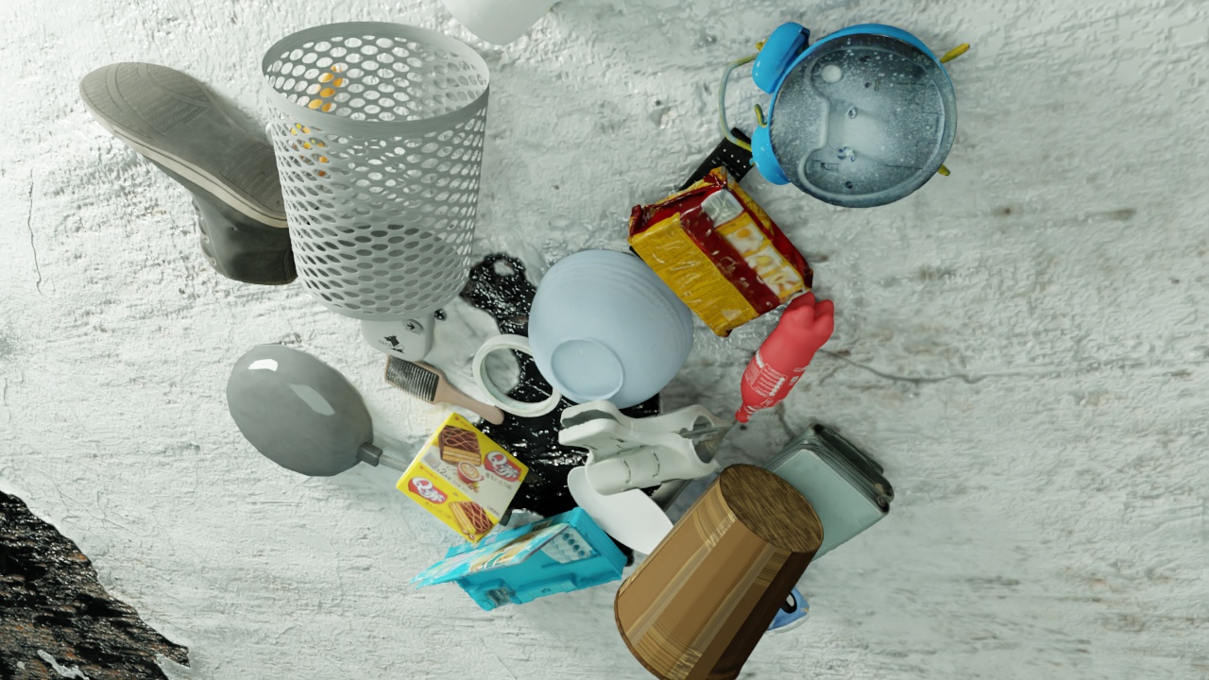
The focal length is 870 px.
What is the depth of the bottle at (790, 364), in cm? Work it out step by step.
Opposite edges: (825, 299), (742, 423)
Physical size ≈ 12.5 cm
Apparent size = √((825 − 742)² + (423 − 299)²) = 149 px
Distance = focal length × physical size / apparent size = 870 × 12.5 / 149 = 73.0 cm
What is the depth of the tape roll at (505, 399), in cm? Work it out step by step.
Opposite edges: (489, 338), (535, 417)
Physical size ≈ 9.0 cm
Apparent size = √((535 − 489)² + (417 − 338)²) = 91 px
Distance = focal length × physical size / apparent size = 870 × 9.0 / 91 = 86.0 cm
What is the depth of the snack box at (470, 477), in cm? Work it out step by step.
Opposite edges: (421, 448), (507, 512)
Physical size ≈ 11.2 cm
Apparent size = √((507 − 421)² + (512 − 448)²) = 107 px
Distance = focal length × physical size / apparent size = 870 × 11.2 / 107 = 91.1 cm
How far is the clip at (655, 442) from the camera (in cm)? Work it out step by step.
Opposite edges: (561, 419), (730, 426)
Physical size ≈ 14.9 cm
Apparent size = √((730 − 561)² + (426 − 419)²) = 169 px
Distance = focal length × physical size / apparent size = 870 × 14.9 / 169 = 76.7 cm
